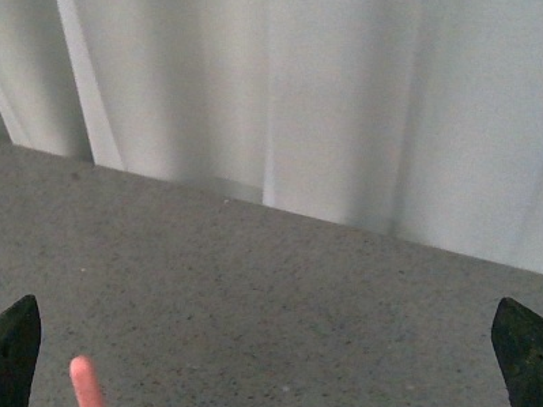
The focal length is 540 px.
[request] Is point (46,139) nearer the camera than point (106,31), or is it the reverse?
[reply] Going with point (106,31).
[request] Estimate depth: point (26,168). I need it in m.
[reply] About 0.583 m.
[request] If you measured straight from point (140,198) to point (453,198) with a ruler, what would you get? I need it in m.
[reply] 0.294 m
[request] For this photo, is point (453,198) or point (95,195) closer to the camera?
[reply] Point (453,198) is nearer the lens.
[request] Is point (426,287) at a shallower depth than point (140,198)? (Y/N)
[reply] Y
